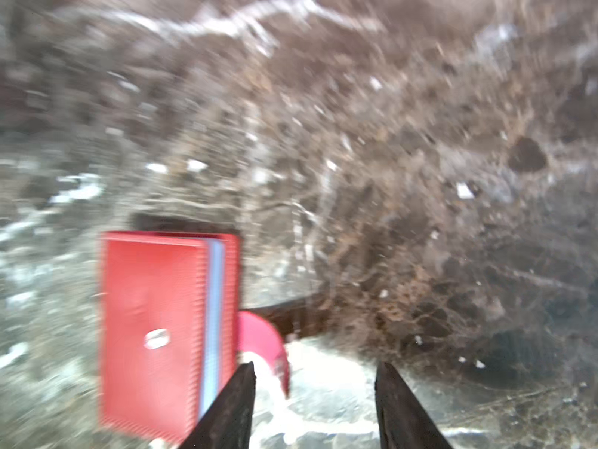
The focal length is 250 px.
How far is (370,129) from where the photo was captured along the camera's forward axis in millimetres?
132

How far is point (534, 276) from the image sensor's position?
0.110m

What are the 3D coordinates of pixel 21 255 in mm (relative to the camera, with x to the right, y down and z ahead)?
(-205, 22, 198)

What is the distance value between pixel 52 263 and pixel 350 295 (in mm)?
211

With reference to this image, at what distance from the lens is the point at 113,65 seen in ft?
0.584

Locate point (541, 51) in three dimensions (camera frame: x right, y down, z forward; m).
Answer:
(0.112, -0.074, 0.112)

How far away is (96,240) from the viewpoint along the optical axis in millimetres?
180

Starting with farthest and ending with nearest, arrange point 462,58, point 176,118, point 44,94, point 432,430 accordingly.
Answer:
point 44,94 > point 176,118 > point 462,58 > point 432,430

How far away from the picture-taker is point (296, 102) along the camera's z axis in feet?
0.470

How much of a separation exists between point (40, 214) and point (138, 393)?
5.59 inches

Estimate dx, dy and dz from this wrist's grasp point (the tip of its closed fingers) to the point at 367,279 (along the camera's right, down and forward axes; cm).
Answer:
(3.2, -2.6, 3.8)

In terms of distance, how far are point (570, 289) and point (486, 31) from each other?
12.0cm

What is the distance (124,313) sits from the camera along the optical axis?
15.1 cm

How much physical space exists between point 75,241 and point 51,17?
149 millimetres

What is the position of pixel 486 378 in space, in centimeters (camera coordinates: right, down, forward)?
(9.1, 7.0, 11.5)

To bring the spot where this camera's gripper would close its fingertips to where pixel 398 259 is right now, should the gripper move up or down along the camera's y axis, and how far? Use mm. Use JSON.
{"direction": "up", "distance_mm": 36}

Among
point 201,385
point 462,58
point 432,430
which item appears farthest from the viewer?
point 201,385

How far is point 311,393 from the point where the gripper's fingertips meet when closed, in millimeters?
57

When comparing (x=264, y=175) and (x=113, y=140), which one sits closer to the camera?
(x=264, y=175)

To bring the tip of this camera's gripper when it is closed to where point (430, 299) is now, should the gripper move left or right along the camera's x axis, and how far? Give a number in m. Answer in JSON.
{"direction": "right", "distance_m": 0.062}

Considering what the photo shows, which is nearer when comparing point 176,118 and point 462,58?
point 462,58

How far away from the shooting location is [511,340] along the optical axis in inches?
4.42

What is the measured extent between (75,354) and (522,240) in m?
0.283

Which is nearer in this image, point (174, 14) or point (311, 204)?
point (311, 204)

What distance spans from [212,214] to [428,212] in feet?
0.401

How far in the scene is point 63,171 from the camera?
0.188 meters

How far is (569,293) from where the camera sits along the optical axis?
107 millimetres
